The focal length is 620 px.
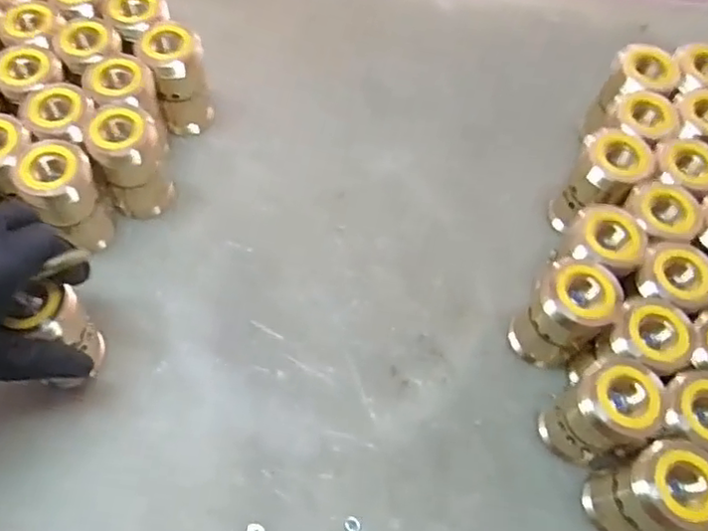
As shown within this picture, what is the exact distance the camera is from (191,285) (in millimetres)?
398

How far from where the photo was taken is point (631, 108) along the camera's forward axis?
0.41 metres

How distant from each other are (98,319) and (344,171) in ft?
0.65

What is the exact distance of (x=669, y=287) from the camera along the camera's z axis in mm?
348

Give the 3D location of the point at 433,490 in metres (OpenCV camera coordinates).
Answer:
(0.044, 0.126, 0.348)

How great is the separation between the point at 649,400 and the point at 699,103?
0.21m

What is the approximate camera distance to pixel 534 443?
368 millimetres

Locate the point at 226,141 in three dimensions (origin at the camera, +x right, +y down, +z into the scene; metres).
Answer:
(-0.096, -0.093, 0.460)

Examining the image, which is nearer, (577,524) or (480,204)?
(577,524)

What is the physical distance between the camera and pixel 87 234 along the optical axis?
1.281 feet

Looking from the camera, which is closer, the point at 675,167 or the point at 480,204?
the point at 675,167

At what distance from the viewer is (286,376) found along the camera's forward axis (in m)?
0.38

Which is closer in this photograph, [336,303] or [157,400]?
[157,400]

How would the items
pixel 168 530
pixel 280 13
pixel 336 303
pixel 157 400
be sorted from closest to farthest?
pixel 168 530, pixel 157 400, pixel 336 303, pixel 280 13

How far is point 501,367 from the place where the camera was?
39.0 centimetres

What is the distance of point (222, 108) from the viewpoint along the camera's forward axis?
18.81 inches

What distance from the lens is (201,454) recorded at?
1.139 ft

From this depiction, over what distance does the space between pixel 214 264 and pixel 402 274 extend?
0.13 m

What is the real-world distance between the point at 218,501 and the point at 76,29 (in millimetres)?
317

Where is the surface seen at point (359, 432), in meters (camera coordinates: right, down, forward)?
(0.003, 0.098, 0.362)

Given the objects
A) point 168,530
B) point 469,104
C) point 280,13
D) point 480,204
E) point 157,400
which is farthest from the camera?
point 280,13

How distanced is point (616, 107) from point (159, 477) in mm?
362

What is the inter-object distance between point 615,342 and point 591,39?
0.31 m
